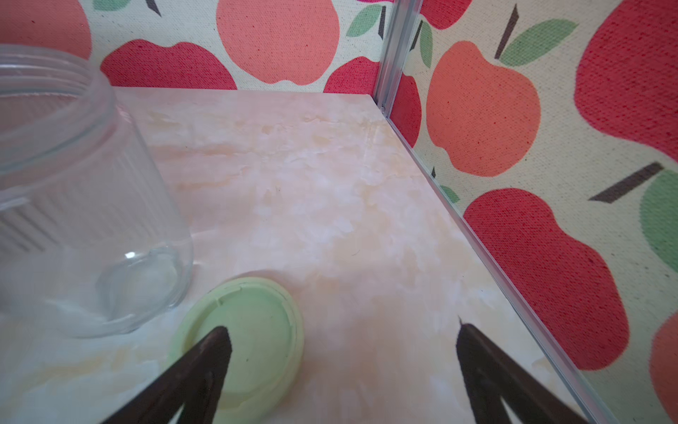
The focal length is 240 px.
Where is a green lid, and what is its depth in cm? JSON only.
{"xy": [250, 305], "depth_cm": 16.8}
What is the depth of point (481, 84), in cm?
32.1
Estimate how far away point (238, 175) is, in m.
0.258
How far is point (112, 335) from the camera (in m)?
0.150
